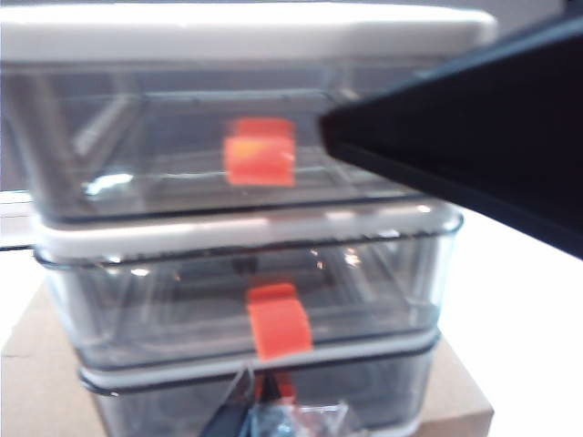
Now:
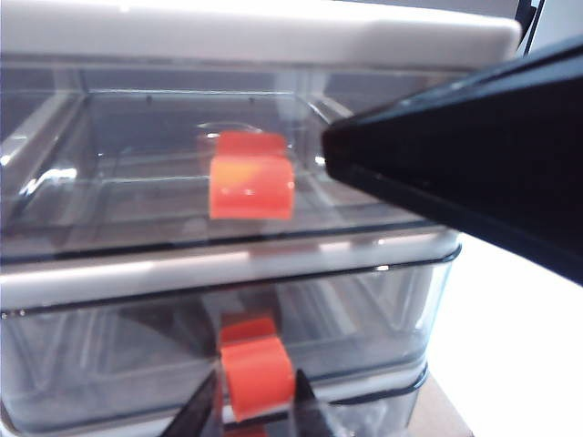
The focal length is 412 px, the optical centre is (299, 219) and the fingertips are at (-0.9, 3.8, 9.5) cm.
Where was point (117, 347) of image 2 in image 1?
[170, 304]
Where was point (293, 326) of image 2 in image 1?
[320, 294]
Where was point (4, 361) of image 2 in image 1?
[78, 309]
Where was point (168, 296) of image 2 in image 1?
[205, 257]
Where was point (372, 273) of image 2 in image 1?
[386, 248]
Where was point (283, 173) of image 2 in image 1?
[287, 147]
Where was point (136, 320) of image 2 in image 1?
[184, 283]
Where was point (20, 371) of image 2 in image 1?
[90, 319]
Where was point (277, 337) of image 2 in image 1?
[297, 298]
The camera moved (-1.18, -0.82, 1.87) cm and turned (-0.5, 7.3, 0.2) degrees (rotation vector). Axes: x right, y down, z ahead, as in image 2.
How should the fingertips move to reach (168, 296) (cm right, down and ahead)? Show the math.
Same point in image 1: (205, 257)
Lens distortion: small
Corrected for the turn = (205, 257) rotated by (0.5, -7.3, -0.2) degrees = (148, 255)
Disparity in y = 255 - 296 = -41 px
Pixels from centre = 255 - 219 = 36 px
Depth = (focal length * move down - pixels from centre * move ahead) / disparity = (412 * (-0.82) - 36 * 1.87) / (-41) = (-337.84 - 67.32) / (-41) = -405.16 / (-41) = 9.9 cm
Right of the camera = (x - centre x) * depth / focal length = (168 - 299) * 9.9 / 412 = -3.1 cm
Down from the camera = (y - centre y) * depth / focal length = (296 - 219) * 9.9 / 412 = 1.9 cm
From the fingertips = (right, down, depth) - fingertips = (-3.1, 1.9, 9.9) - (-0.9, 3.8, 9.5) = (-2.2, -1.9, 0.4) cm
Between the fingers? maybe
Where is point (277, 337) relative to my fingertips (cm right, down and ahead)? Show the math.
Same point in image 1: (297, 298)
Lens distortion: small
Corrected for the turn = (297, 298) rotated by (0.5, -7.3, -0.2) degrees = (245, 295)
Disparity in y = 295 - 337 = -42 px
Pixels from centre = 295 - 219 = 76 px
Depth = (focal length * move down - pixels from centre * move ahead) / disparity = (412 * (-0.82) - 76 * 1.87) / (-42) = (-337.84 - 142.12) / (-42) = -479.96 / (-42) = 11.4 cm
Right of the camera = (x - centre x) * depth / focal length = (277 - 299) * 11.4 / 412 = -0.6 cm
Down from the camera = (y - centre y) * depth / focal length = (337 - 219) * 11.4 / 412 = 3.3 cm
From the fingertips = (right, down, depth) - fingertips = (-0.6, 3.3, 11.4) - (-0.9, 3.8, 9.5) = (0.3, -0.5, 1.9) cm
Between the fingers? no
